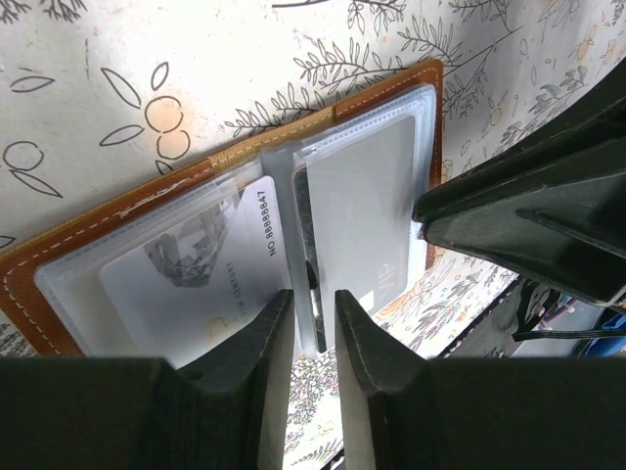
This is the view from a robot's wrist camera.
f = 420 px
The point at x=368, y=105 vs the point at x=485, y=69: is the first one farther from the camera?
No

From the camera, how far is the point at x=240, y=304?
13.3 centimeters

I'm wondering how far the point at x=248, y=148 is from the point at x=368, y=105.
4.7 centimeters

From the camera's viewpoint, is the point at x=50, y=110 closer in than the point at x=351, y=68?
Yes

I'd like the distance from the camera to the point at x=545, y=414.
3.1 centimeters

From the camera, how far is the point at x=248, y=148?
12.2 centimeters

The point at x=545, y=414 and the point at x=351, y=68: distance?
12.5 centimeters

